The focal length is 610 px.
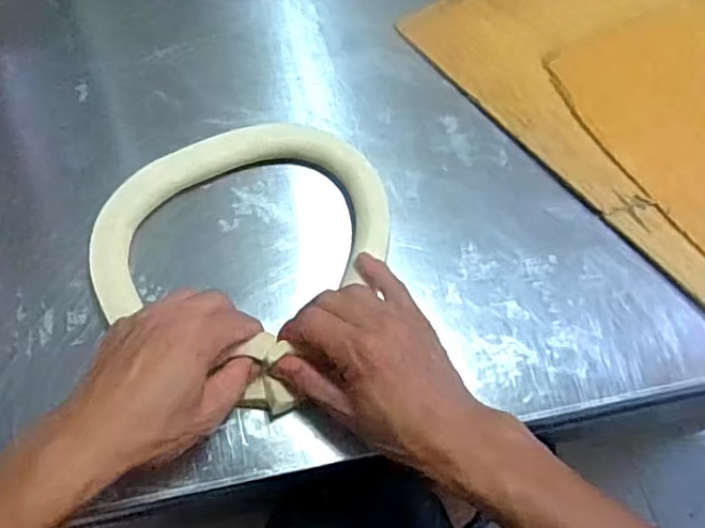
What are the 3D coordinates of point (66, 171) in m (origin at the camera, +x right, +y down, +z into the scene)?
(-0.247, -0.080, 0.501)

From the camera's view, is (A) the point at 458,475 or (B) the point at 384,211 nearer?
(A) the point at 458,475

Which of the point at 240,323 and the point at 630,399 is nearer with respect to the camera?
the point at 240,323

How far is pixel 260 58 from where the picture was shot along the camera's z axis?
0.593 m

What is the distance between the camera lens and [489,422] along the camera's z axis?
395 millimetres

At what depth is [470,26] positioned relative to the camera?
0.641m

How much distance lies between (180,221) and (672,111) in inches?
18.31

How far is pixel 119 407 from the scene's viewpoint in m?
0.329

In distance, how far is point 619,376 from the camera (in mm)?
497

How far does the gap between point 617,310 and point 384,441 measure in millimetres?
245

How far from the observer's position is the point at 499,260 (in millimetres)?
528

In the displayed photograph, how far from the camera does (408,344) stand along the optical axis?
1.295 feet

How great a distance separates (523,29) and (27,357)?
0.562 m

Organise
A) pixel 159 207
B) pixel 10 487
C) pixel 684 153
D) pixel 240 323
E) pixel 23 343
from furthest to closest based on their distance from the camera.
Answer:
pixel 684 153
pixel 159 207
pixel 23 343
pixel 240 323
pixel 10 487

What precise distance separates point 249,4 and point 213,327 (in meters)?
0.412

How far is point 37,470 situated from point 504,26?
0.587 m

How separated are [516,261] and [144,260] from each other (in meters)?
0.304

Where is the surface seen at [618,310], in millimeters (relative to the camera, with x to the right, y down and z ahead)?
(209, 35, 522)

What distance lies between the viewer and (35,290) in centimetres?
45.0

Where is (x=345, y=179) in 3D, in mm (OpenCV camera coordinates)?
(-8, -73, 515)

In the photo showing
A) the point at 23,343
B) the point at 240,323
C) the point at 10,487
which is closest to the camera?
the point at 10,487

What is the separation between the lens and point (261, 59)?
592 millimetres
